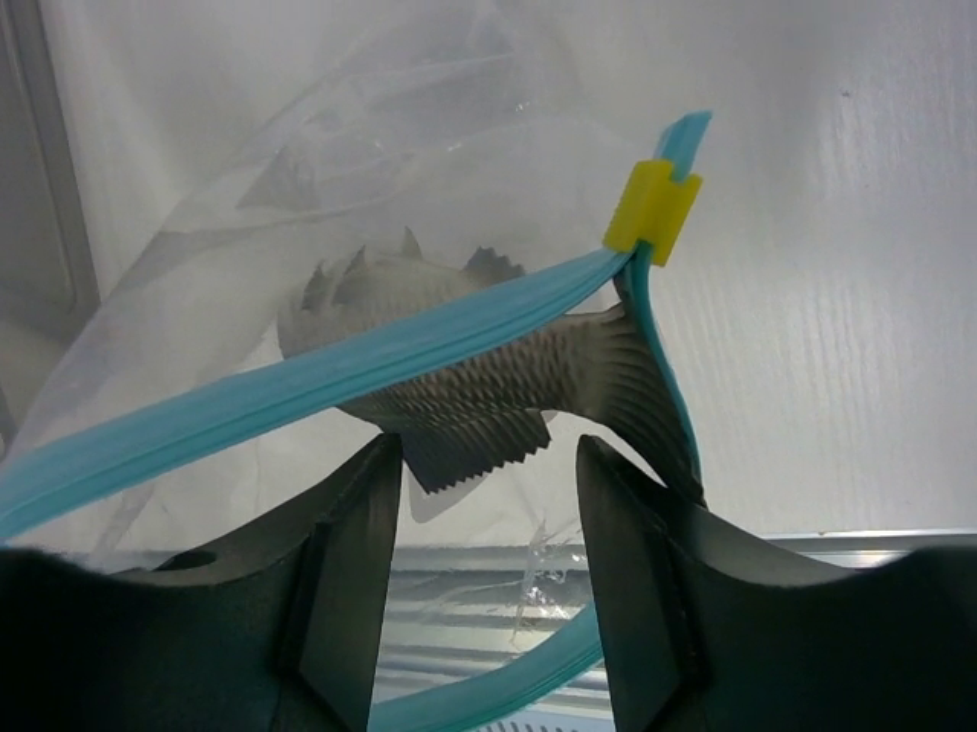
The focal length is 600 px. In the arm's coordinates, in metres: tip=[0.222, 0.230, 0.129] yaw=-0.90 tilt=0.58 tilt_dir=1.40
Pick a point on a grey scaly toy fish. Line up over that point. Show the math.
Grey scaly toy fish: pixel (466, 418)
Where the gripper would land: (487, 450)
Gap right in the image ≈ -0.001 m
Gap up in the image ≈ 0.013 m
Image right, in the arm's axes = (cos(yaw), sin(yaw)) = (cos(-0.90), sin(-0.90)) = (0.622, -0.783)
Image up, in the arm's axes = (-sin(yaw), cos(yaw)) = (0.783, 0.622)
Move = gap right · image right + gap up · image up = -0.001 · (0.622, -0.783) + 0.013 · (0.783, 0.622) = (0.010, 0.009) m
Target = tip + move = (0.222, 0.230) + (0.010, 0.009) = (0.232, 0.239) m
Length of the move = √(0.010² + 0.009²) = 0.013 m
Already lined up (within 0.02 m)? 0.013 < 0.02, so yes
